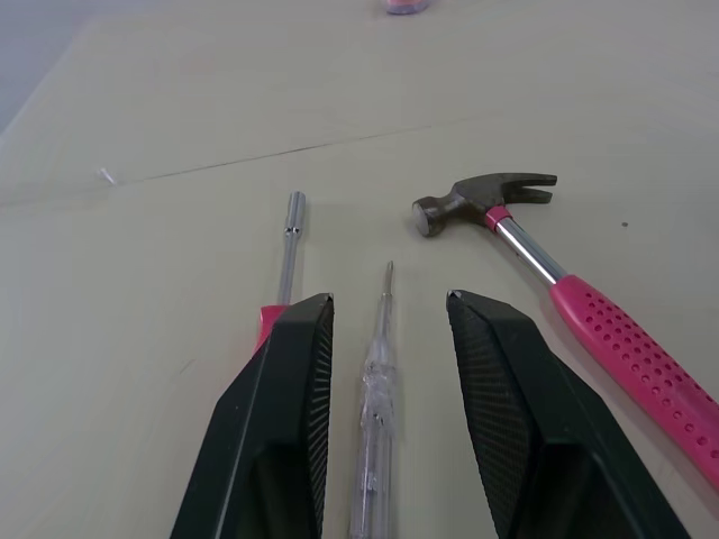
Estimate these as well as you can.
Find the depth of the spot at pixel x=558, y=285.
18.6 cm, roughly.
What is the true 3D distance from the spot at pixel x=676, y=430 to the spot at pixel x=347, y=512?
It comes to 11.2 cm.
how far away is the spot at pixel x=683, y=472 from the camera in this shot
It's roughly 13.9 cm from the lens.
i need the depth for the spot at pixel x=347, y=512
Roughly 14.2 cm from the viewpoint.
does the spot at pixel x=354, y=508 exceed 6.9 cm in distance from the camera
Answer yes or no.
Yes.
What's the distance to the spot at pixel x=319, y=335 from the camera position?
It's about 7.5 cm away.
